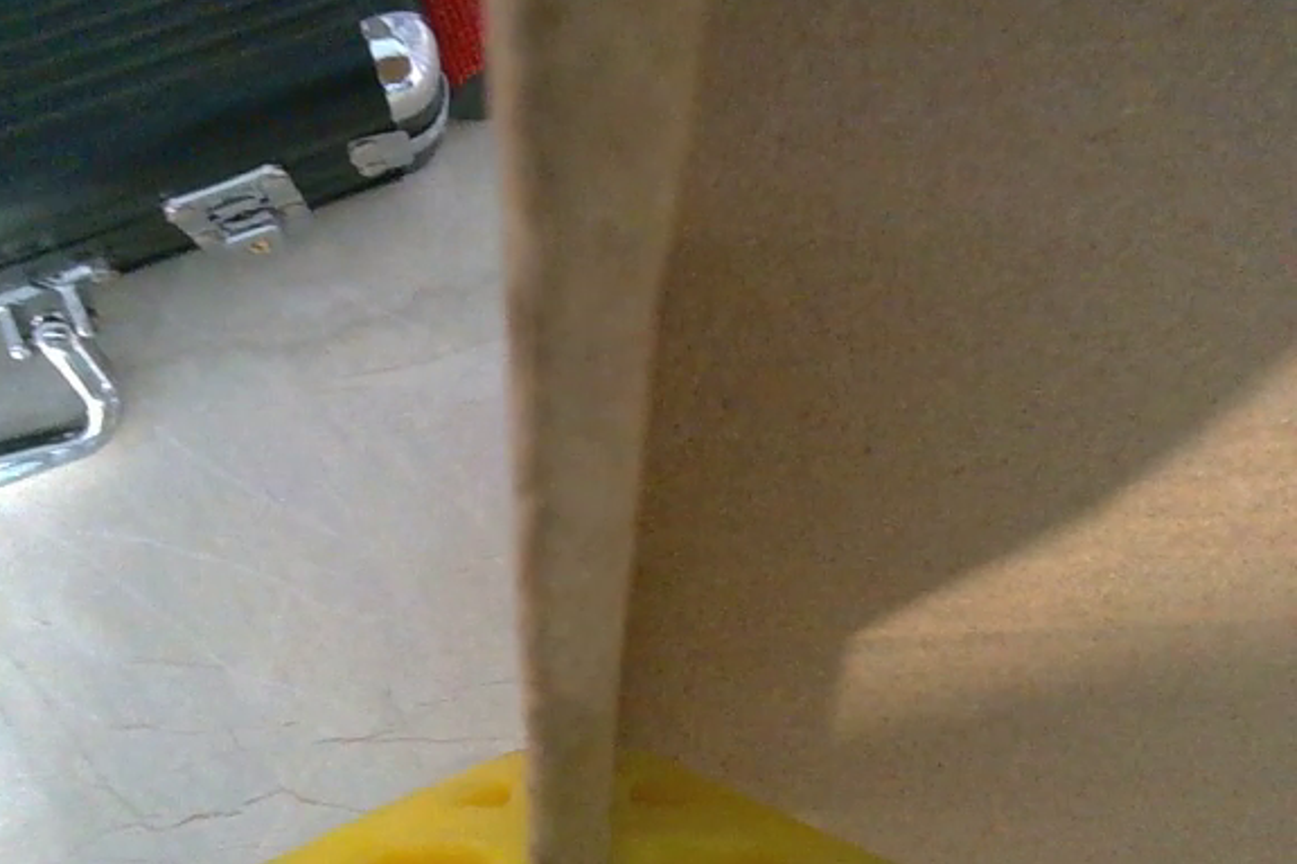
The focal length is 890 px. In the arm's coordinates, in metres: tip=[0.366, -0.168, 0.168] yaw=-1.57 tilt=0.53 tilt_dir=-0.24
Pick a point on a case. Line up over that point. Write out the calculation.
Case: pixel (80, 57)
Where the gripper would land: (491, 627)
Gap right in the picture ≈ -0.082 m
Gap up in the picture ≈ 0.118 m
Picture right, in the arm's axes = (cos(yaw), sin(yaw)) = (cos(-1.57), sin(-1.57)) = (0.001, -1.000)
Picture up, in the arm's axes = (-sin(yaw), cos(yaw)) = (1.000, 0.001)
Move = gap right × picture right + gap up × picture up = -0.082 × (0.001, -1.000) + 0.118 × (1.000, 0.001) = (0.118, 0.082) m
New position = tip + move = (0.366, -0.168) + (0.118, 0.082) = (0.484, -0.086) m
Length of the move = √(0.118² + 0.082²) = 0.144 m
Lined up to begin with (within 0.02 m)? 0.144 ≥ 0.02, so no
